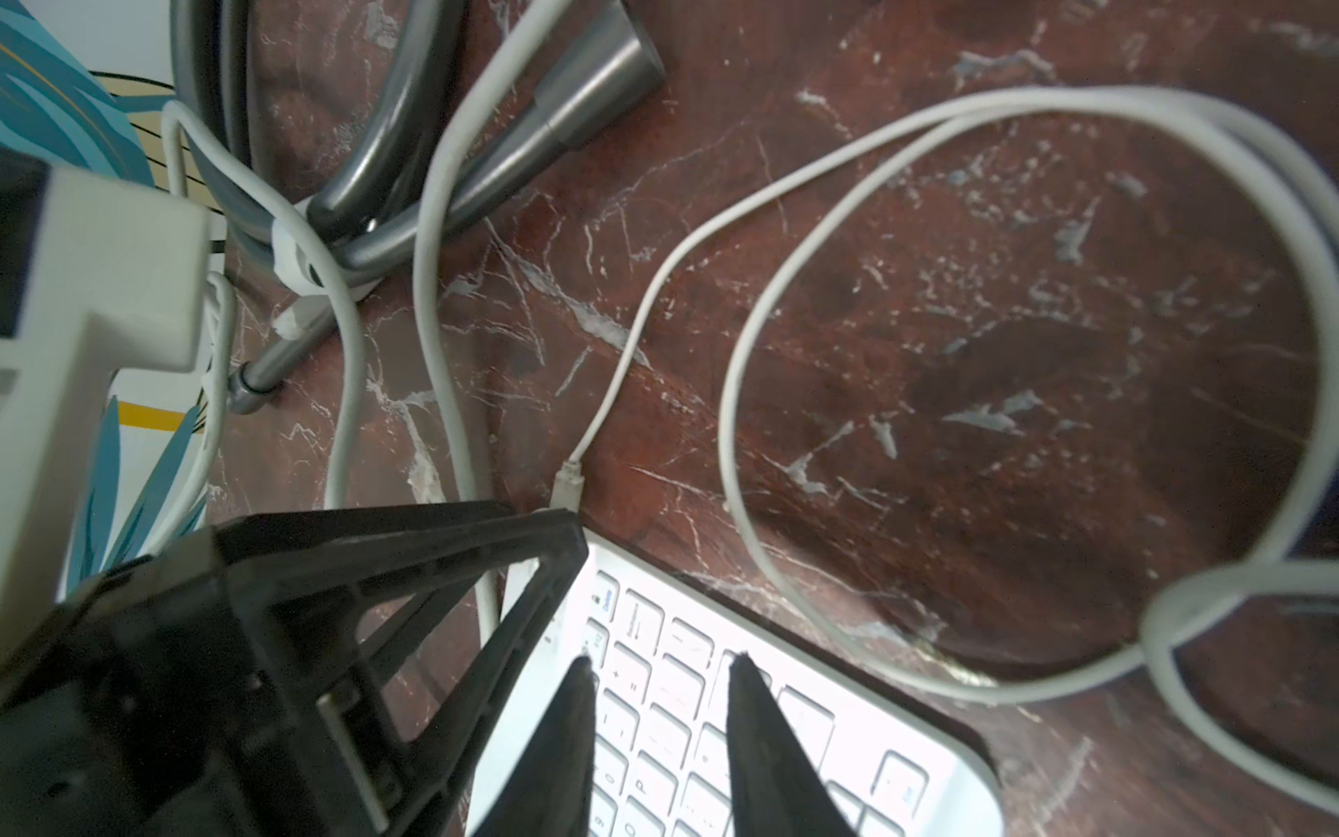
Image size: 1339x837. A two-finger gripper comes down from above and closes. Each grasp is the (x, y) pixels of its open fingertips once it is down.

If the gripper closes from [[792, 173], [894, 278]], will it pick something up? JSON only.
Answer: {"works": true}

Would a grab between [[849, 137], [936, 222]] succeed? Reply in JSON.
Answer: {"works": true}

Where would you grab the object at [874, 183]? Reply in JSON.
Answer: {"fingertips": [[801, 182], [877, 271]]}

